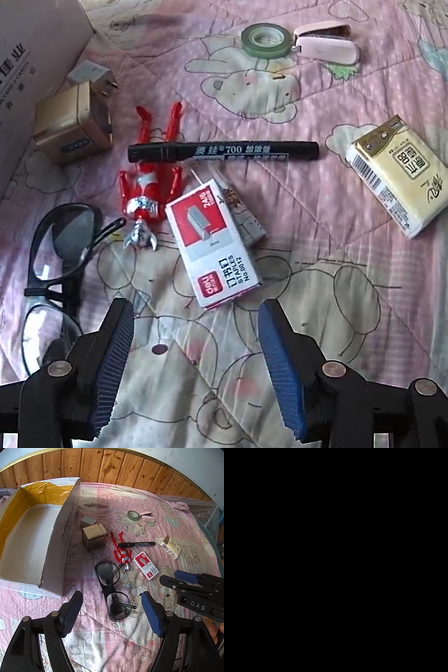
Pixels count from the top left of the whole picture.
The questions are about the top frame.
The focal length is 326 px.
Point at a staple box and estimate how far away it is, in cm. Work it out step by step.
Location: (215, 245)
Edge pixels: (187, 193), (232, 299)
Apparent size = sqrt((232 - 187)^2 + (299 - 193)^2) = 115 px
Real size ≈ 7.1 cm
Distance from the camera = focal length * real size / apparent size = 326 * 7.1 / 115 = 20.1 cm
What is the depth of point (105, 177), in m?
0.247
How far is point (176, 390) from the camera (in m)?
0.181
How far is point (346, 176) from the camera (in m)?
0.211
